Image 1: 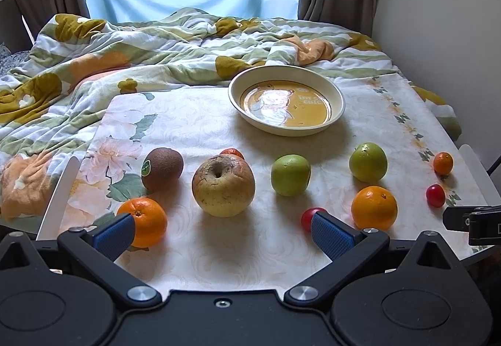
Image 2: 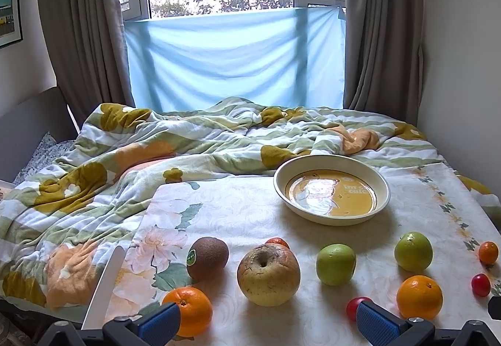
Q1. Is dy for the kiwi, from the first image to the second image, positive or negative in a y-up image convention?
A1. Negative.

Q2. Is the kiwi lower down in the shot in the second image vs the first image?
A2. Yes.

